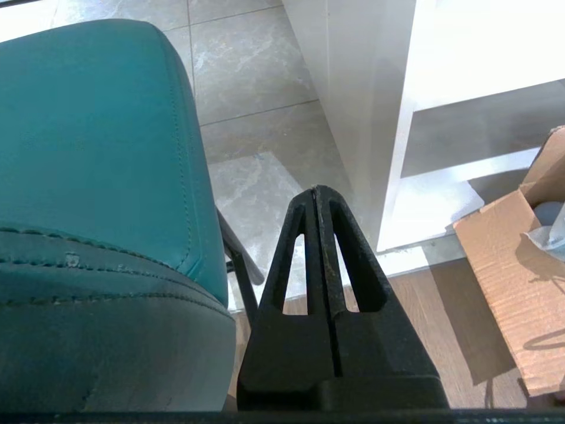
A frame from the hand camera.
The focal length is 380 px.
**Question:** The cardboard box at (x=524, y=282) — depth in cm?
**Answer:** About 61.4 cm

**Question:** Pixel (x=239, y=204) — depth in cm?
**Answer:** About 98.7 cm

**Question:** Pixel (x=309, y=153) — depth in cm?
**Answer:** About 106.1 cm

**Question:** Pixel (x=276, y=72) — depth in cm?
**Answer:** About 126.9 cm

